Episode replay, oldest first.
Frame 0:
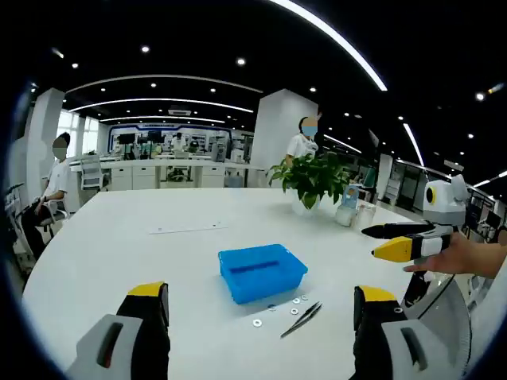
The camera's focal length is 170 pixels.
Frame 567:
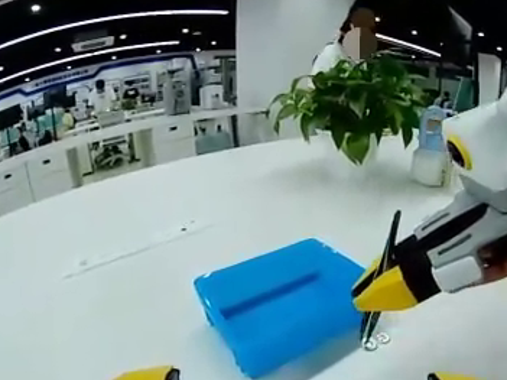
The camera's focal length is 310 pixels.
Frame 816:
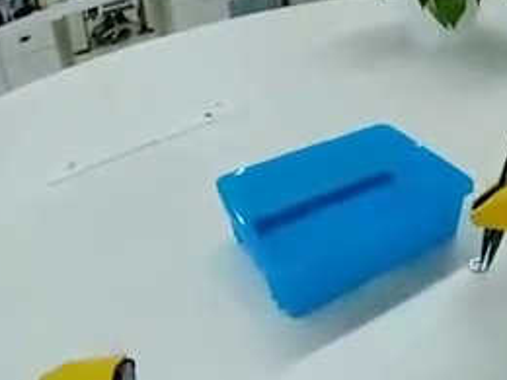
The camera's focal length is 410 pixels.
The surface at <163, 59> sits 0.8 m from the camera.
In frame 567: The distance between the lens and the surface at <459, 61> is 1.7 m.
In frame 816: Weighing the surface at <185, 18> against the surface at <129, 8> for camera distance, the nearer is the surface at <185, 18>.
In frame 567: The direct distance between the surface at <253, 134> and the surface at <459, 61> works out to 2.4 m.
